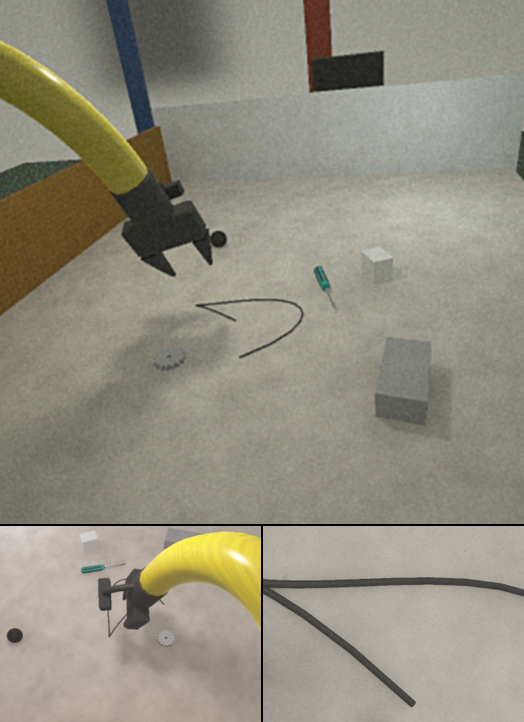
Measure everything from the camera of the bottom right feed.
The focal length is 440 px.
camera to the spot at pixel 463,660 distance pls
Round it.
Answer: Looks like 10 in.
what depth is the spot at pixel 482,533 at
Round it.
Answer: The spot at pixel 482,533 sits about 10 in away.
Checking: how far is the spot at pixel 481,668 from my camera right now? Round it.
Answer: Looks like 10 in.
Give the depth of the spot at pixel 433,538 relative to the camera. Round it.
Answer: I'd say 10 in.
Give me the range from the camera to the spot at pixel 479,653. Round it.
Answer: About 10 in from the camera.
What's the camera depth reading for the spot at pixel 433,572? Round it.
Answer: Approximately 10 in.
